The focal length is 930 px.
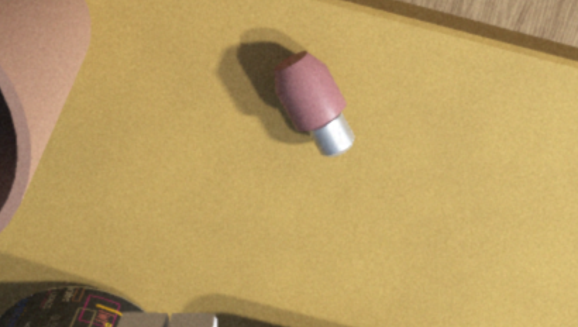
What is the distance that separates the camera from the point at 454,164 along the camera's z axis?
0.330m

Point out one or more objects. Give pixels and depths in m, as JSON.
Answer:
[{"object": "plug", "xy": [313, 102], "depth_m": 0.303}]

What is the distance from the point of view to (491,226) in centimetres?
33.9

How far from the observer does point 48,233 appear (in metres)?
0.344

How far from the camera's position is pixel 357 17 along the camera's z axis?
1.021ft
